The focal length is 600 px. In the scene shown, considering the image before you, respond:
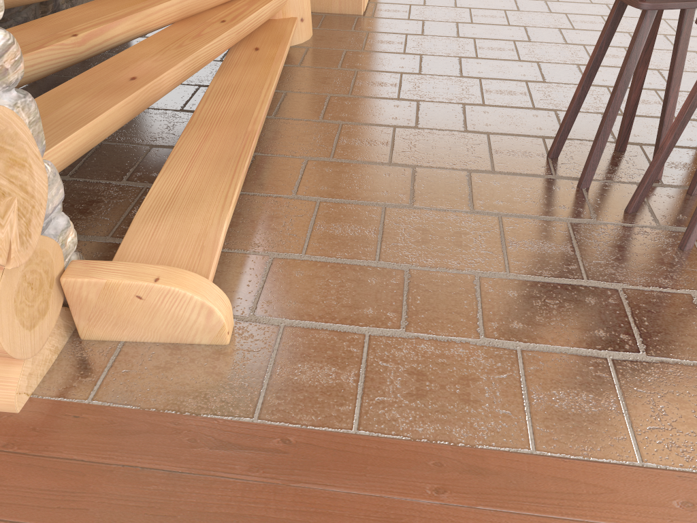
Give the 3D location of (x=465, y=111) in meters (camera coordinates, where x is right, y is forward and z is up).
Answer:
(0.70, 3.58, 0.89)

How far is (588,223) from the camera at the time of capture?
2671 mm

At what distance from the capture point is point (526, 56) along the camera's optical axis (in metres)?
4.35

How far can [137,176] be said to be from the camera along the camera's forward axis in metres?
2.90

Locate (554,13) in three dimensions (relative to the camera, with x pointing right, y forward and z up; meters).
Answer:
(1.78, 5.21, 2.14)

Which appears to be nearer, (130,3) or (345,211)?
(345,211)

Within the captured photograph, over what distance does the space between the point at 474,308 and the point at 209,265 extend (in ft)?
3.17

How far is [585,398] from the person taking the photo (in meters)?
1.90

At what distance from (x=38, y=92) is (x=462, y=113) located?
255cm

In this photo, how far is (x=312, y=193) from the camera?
2.82 m

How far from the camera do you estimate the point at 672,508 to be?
1611 millimetres

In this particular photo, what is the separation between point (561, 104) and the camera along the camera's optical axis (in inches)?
145

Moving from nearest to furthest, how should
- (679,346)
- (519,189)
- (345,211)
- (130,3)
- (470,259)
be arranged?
(679,346) < (470,259) < (345,211) < (519,189) < (130,3)

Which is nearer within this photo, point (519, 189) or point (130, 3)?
point (519, 189)

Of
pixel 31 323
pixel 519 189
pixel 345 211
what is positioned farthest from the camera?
pixel 519 189

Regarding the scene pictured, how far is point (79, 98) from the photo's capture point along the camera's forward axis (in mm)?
2485

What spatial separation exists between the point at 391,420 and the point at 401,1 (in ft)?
15.0

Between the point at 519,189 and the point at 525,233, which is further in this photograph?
the point at 519,189

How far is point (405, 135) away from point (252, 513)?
226cm

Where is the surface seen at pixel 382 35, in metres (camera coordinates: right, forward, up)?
(0.26, 4.65, 1.74)

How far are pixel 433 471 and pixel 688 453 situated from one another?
75 cm

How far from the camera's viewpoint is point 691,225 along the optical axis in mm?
2478

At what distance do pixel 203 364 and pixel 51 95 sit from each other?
1.38 metres
